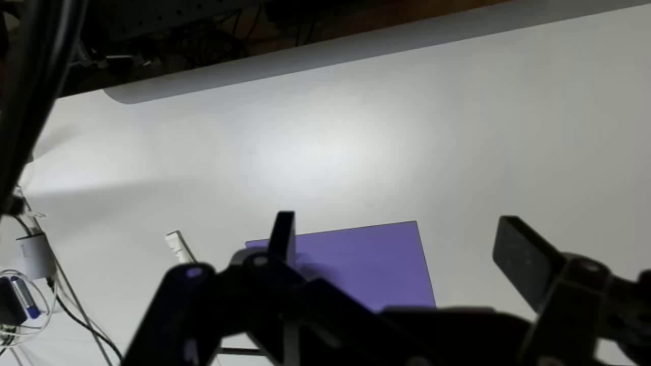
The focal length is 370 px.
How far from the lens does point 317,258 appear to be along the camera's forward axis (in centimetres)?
69.4

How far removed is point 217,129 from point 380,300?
426 millimetres

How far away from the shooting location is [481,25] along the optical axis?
0.48 m

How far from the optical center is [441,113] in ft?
1.78

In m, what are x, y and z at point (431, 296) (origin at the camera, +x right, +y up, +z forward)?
(0.187, -0.201, 0.673)

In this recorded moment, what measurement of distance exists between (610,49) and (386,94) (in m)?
0.28

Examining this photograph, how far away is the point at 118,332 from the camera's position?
2.987ft

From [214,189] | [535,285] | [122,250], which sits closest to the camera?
[535,285]

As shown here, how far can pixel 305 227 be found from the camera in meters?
0.67

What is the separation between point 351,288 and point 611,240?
423 millimetres

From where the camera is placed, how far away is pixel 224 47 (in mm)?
575

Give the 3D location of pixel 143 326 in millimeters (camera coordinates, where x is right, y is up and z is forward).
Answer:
(-43, -33, 87)

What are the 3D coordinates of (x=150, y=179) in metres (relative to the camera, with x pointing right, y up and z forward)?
(-0.334, 0.011, 0.704)

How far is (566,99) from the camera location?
50.0 cm

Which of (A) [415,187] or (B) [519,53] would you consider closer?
(B) [519,53]

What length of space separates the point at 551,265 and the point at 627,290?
2.0 cm

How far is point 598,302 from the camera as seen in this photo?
91 mm

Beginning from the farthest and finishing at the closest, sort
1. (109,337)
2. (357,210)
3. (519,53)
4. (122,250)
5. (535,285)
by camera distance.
(109,337)
(122,250)
(357,210)
(519,53)
(535,285)

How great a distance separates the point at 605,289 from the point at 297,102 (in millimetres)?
518

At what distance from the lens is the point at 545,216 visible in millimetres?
570

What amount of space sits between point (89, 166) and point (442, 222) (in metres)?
0.67

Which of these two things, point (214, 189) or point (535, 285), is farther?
point (214, 189)

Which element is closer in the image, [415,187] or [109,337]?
[415,187]
